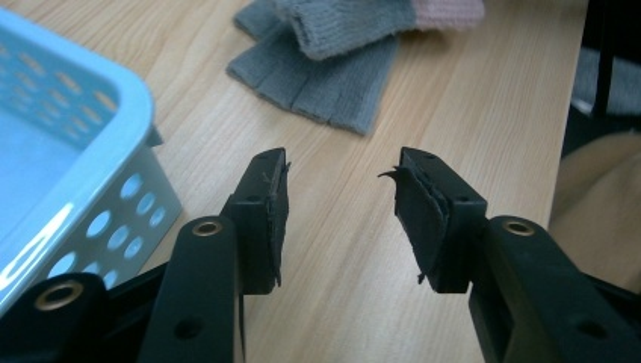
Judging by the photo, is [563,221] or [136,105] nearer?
[136,105]

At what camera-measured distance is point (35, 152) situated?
164mm

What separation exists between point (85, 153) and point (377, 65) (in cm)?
17.9

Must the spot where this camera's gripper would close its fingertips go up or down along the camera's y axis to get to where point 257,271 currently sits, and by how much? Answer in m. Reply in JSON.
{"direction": "down", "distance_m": 0.027}

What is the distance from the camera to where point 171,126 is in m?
0.18

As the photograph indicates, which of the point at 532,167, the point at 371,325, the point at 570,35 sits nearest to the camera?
the point at 371,325

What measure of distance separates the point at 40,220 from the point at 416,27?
0.23 meters

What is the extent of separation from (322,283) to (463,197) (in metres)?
0.10

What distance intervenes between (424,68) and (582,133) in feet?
0.59

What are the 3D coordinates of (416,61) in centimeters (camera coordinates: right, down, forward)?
(6.7, -8.4, 22.8)

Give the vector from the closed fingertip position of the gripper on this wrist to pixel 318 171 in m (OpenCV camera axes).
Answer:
(-0.006, -0.001, 0.073)

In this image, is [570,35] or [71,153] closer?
[71,153]

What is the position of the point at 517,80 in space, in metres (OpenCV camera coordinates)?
(0.140, -0.072, 0.231)

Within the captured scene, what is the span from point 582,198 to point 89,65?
0.27 metres

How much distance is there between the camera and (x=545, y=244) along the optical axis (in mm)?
67

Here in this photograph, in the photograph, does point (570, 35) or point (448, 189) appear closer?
point (448, 189)

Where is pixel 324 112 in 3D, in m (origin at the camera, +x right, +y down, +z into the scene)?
(0.002, -0.041, 0.193)

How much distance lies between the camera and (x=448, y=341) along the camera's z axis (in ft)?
0.49

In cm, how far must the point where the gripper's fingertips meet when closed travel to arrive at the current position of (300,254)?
6.7

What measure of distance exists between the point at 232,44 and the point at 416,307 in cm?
19.2

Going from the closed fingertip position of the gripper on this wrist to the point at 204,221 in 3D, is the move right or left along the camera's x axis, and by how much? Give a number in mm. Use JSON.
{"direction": "left", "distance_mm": 32}

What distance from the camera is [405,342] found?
0.484ft

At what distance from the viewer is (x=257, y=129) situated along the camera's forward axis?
0.618 ft

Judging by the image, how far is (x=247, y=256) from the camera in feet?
0.26

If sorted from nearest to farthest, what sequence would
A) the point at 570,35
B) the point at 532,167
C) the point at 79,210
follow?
the point at 79,210
the point at 532,167
the point at 570,35

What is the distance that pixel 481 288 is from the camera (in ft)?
0.25

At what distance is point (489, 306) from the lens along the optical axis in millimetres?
72
